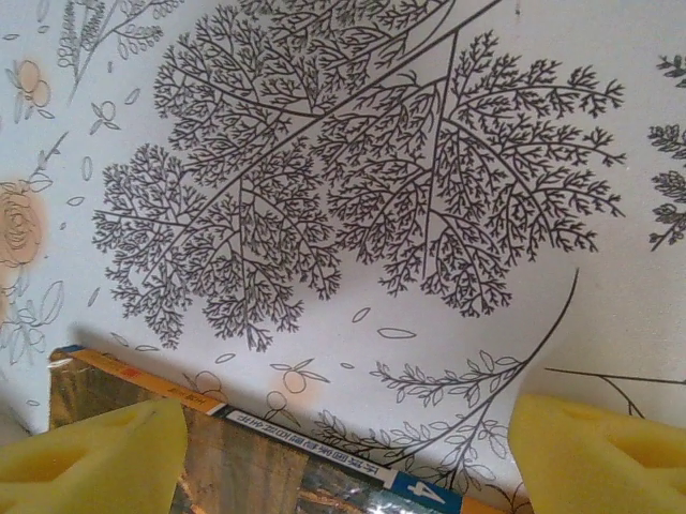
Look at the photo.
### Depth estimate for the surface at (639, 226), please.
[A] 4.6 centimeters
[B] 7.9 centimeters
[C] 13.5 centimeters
B

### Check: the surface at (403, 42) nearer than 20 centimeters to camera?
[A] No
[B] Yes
B

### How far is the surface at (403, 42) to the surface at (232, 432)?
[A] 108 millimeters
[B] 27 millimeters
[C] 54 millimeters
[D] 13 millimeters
A

